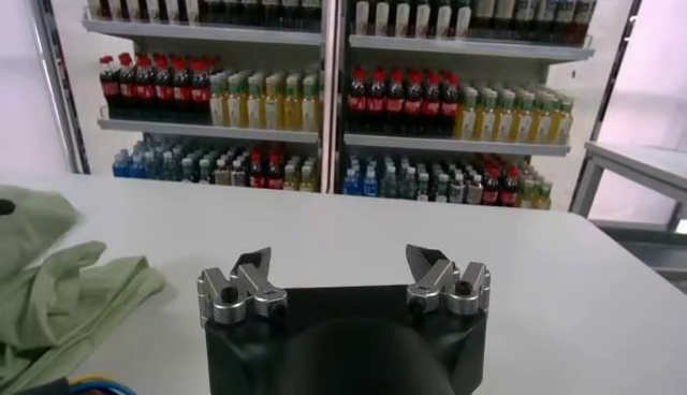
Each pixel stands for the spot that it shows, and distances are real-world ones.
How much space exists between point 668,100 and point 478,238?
85.02 inches

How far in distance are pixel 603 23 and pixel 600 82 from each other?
21.3 centimetres

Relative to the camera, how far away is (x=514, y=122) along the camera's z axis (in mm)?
1368

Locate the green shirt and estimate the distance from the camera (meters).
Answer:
(54, 290), 0.324 meters

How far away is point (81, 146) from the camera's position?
4.518 feet

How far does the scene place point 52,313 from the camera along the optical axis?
317 millimetres

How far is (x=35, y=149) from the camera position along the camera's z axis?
217.3cm

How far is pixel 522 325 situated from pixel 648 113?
2.252 m

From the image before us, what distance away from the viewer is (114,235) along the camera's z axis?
453 millimetres

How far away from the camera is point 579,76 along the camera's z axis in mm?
1422

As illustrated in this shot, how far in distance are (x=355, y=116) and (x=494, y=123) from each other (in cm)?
53.9

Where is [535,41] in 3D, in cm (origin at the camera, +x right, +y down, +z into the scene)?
(69.9, -59.6, 131.3)

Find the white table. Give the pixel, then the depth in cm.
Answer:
[515, 268], 43.6 cm

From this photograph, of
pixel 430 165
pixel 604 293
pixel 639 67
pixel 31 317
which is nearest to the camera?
pixel 31 317

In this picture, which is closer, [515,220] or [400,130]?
[515,220]

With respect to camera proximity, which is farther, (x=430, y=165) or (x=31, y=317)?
(x=430, y=165)

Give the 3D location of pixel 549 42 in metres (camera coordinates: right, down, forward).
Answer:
(0.751, -0.592, 1.314)

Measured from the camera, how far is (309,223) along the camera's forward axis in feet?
1.693

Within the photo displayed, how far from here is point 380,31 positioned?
131.5cm
